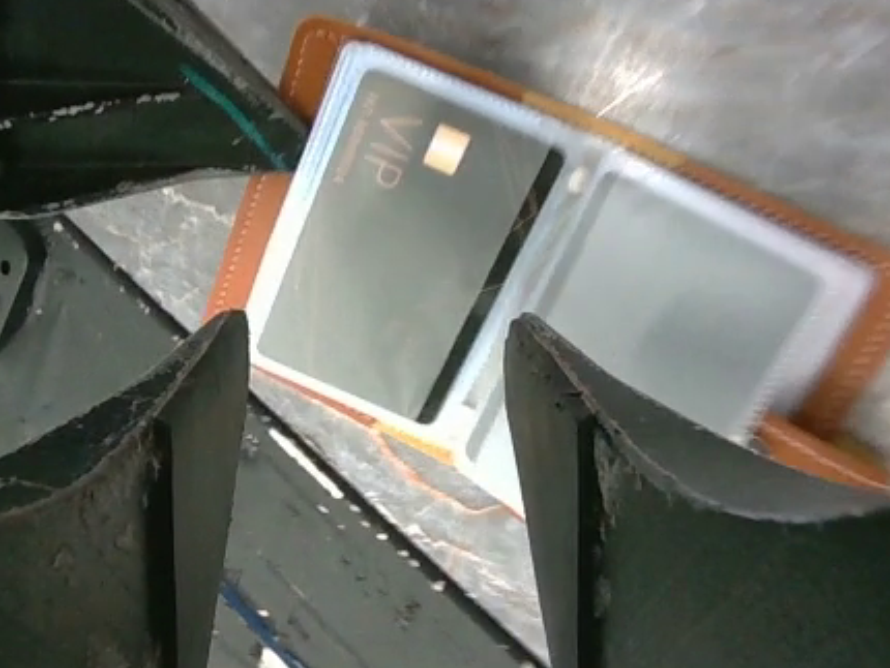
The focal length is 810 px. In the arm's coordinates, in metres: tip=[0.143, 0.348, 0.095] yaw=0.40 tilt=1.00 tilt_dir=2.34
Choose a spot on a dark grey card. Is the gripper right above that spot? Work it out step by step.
Dark grey card: pixel (400, 265)
Where the gripper would land: (496, 308)
Offset right in the image ≈ -0.023 m
Offset up in the image ≈ 0.011 m
Image right, in the arm's axes = (cos(yaw), sin(yaw)) = (cos(0.40), sin(0.40)) = (0.921, 0.389)
Image up, in the arm's axes = (-sin(yaw), cos(yaw)) = (-0.389, 0.921)
Move = offset right × image right + offset up × image up = -0.023 × (0.921, 0.389) + 0.011 × (-0.389, 0.921) = (-0.025, 0.001) m
New position = tip + move = (0.143, 0.348) + (-0.025, 0.001) = (0.118, 0.349) m
Distance to move = √((-0.025)² + 0.001²) = 0.025 m
Lined up (within 0.02 m)? 0.025 ≥ 0.02, so no
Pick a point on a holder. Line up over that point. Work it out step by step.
Holder: pixel (886, 327)
Where the gripper would land: (496, 308)
Offset right in the image ≈ 0.086 m
Offset up in the image ≈ -0.003 m
Image right, in the arm's axes = (cos(yaw), sin(yaw)) = (cos(0.40), sin(0.40)) = (0.921, 0.389)
Image up, in the arm's axes = (-sin(yaw), cos(yaw)) = (-0.389, 0.921)
Move = offset right × image right + offset up × image up = 0.086 × (0.921, 0.389) + (-0.003) × (-0.389, 0.921) = (0.080, 0.031) m
New position = tip + move = (0.143, 0.348) + (0.080, 0.031) = (0.223, 0.379) m
Distance to move = √(0.080² + 0.031²) = 0.086 m
Lined up to begin with (within 0.02 m)? 0.086 ≥ 0.02, so no
